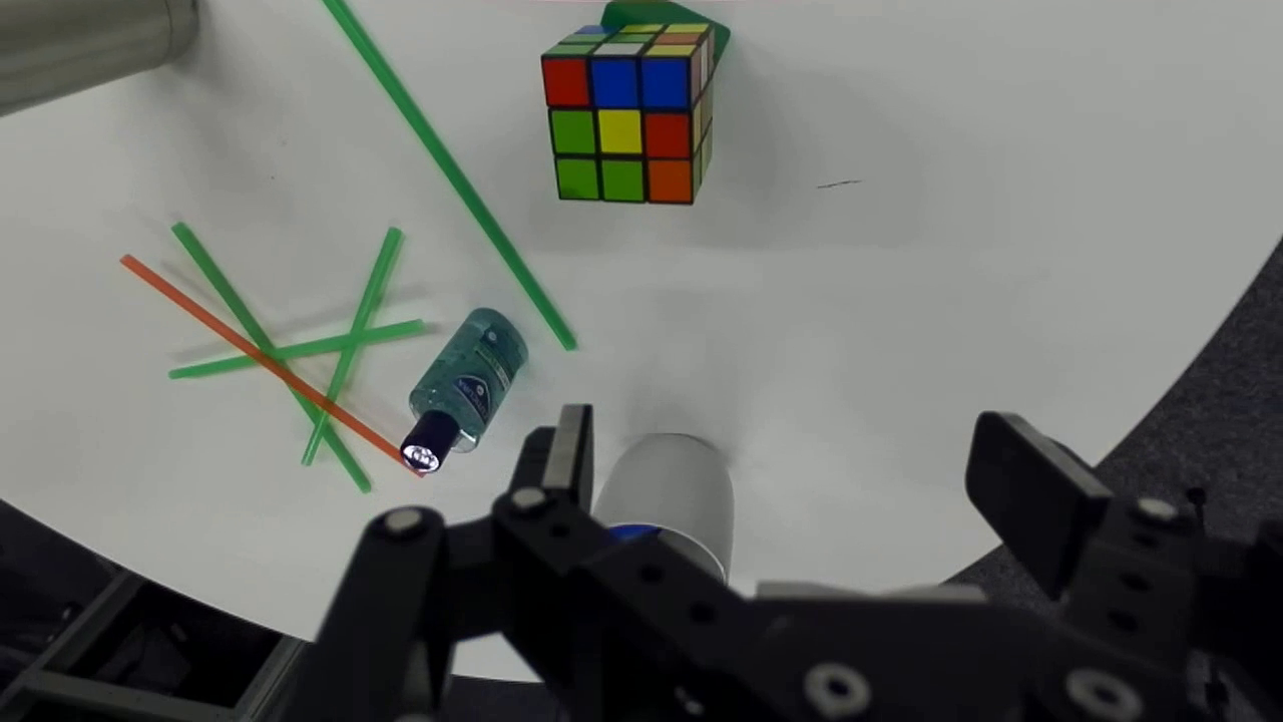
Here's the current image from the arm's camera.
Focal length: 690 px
Edge to edge, how wide is the small teal bottle located at (468, 376) in metres? Reply in plain English.

About 0.048 meters across.

Which is nearer in depth, the small teal bottle located at (468, 376) or the cube located at (627, 124)? Reply in plain English.

The cube.

how far away is the cube located at (627, 124) from the orange stick located at (250, 347)
(in metres) Reply in plain English.

The distance is about 0.374 meters.

Need to know how long the small teal bottle located at (468, 376) is before moving on. (in metres) Reply in plain English.

I'd guess 0.115 meters.

What is the distance between the camera and the orange stick located at (250, 347) in metres? Reply in plain English.

The orange stick located at (250, 347) sits about 0.491 meters away.

